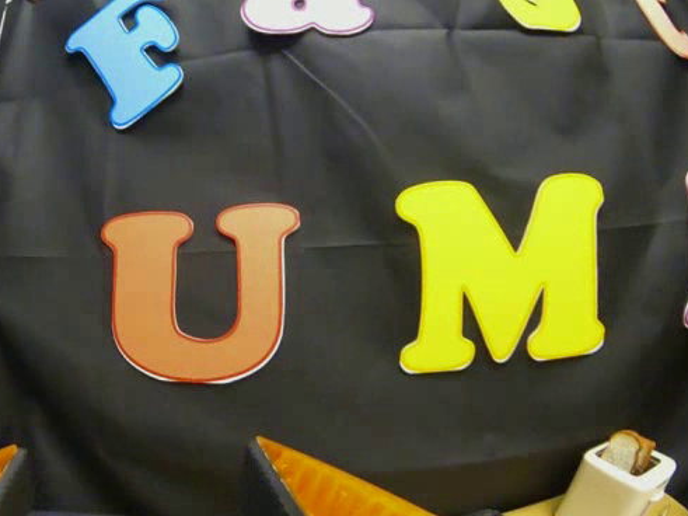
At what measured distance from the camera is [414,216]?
590 mm

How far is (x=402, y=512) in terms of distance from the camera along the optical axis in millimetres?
99

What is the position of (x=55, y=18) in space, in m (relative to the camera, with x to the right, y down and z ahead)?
(-0.520, -0.577, 0.648)

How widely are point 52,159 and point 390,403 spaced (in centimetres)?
68.7

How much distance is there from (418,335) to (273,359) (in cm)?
19.6

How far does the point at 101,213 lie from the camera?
60.5 cm

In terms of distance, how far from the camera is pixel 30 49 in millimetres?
636

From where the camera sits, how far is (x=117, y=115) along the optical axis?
627 millimetres

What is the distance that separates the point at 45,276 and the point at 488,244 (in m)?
0.651

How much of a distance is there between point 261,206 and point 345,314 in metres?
0.200

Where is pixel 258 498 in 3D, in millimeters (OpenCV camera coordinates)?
(-19, 84, 120)

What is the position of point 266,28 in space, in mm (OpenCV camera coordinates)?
(-85, -411, 624)

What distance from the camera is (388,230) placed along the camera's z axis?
595 millimetres

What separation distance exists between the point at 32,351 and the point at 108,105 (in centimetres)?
48.6

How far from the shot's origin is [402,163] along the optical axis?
59.7cm

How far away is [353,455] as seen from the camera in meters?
0.569

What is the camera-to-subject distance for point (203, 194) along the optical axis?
0.609 metres

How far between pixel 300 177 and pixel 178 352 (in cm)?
32.3
